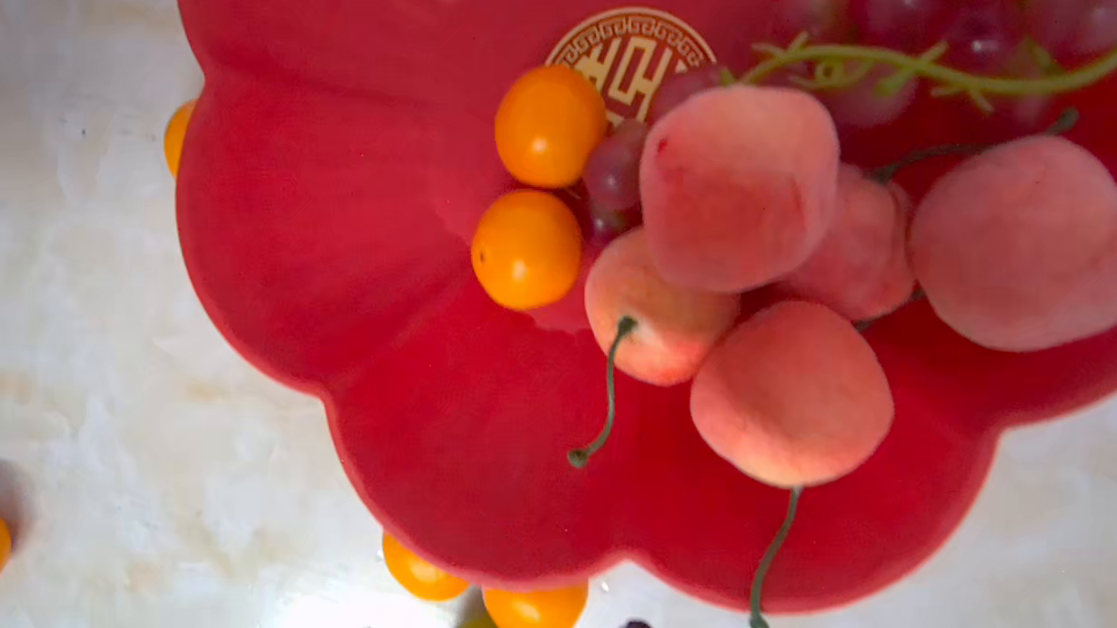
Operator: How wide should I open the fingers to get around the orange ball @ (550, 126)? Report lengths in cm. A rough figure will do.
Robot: 3 cm.
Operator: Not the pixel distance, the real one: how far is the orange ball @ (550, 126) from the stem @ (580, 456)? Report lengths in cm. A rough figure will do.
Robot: 8 cm.
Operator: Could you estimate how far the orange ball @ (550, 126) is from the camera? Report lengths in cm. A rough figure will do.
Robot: 17 cm.
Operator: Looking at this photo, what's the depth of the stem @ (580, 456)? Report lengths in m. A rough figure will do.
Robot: 0.16 m.
